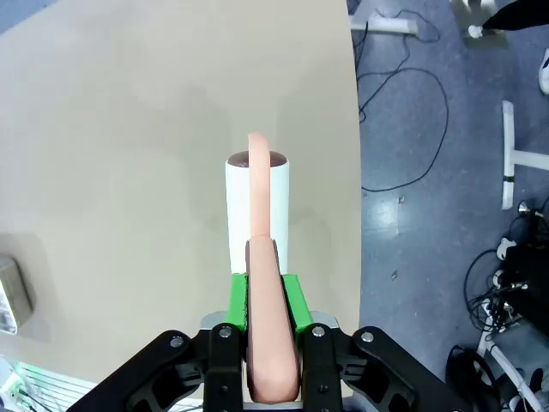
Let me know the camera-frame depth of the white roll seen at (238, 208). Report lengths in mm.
191
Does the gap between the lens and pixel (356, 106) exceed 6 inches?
yep
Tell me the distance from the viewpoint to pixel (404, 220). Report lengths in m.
1.116
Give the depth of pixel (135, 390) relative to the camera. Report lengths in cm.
7.7
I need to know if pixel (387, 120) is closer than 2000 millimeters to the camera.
yep
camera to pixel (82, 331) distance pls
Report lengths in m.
0.393
